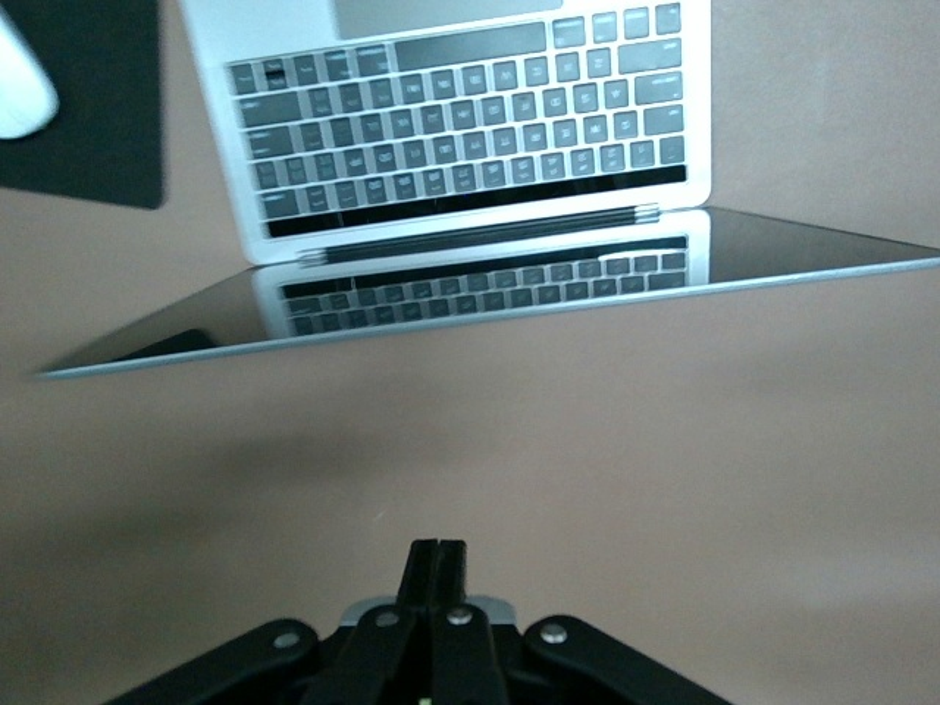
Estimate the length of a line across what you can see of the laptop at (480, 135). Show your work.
Actual size: about 30.8 cm
Endpoints: (215, 135), (710, 135)
Size in pixels = 710 - 215 = 495 px
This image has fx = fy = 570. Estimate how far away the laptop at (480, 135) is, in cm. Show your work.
Distance = focal length * actual size / size in pixels = 570 * 30.8 / 495 = 35.5 cm
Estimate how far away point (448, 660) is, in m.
0.098
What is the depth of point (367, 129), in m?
0.348
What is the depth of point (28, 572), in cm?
45.0
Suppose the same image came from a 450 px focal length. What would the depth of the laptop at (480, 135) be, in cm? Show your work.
Distance = focal length * actual size / size in pixels = 450 * 30.8 / 495 = 28.0 cm
